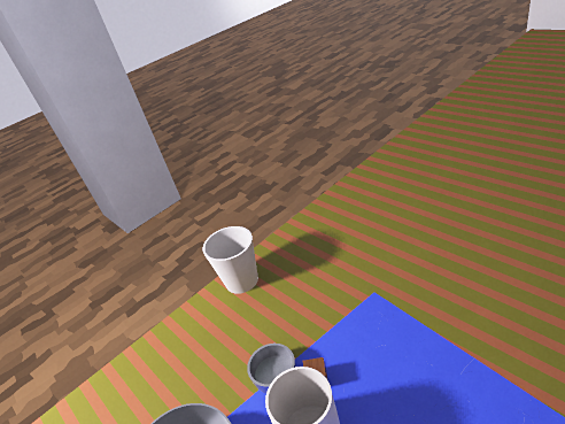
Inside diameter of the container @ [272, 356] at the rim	55mm
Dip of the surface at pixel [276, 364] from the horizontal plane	0°
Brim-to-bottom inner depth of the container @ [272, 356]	20mm
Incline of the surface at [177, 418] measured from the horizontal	83°
